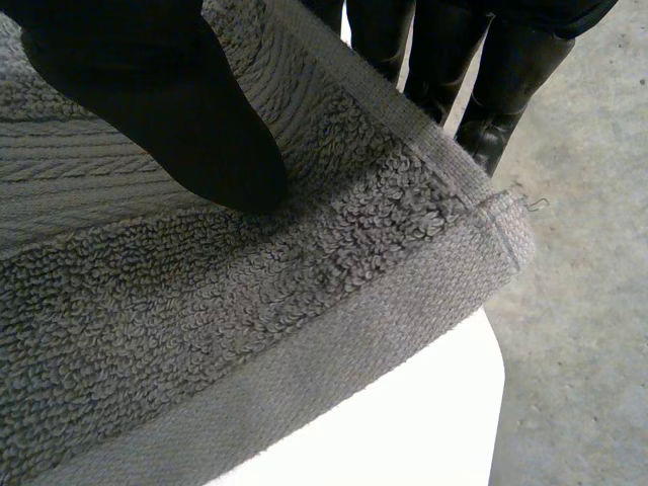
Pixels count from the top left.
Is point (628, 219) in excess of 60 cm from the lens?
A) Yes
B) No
B)
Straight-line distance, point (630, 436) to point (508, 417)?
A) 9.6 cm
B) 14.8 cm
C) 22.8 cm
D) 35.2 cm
B)
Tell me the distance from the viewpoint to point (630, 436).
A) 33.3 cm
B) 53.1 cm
B)
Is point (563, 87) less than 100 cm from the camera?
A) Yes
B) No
A)
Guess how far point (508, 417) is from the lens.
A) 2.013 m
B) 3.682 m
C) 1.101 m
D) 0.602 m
D)
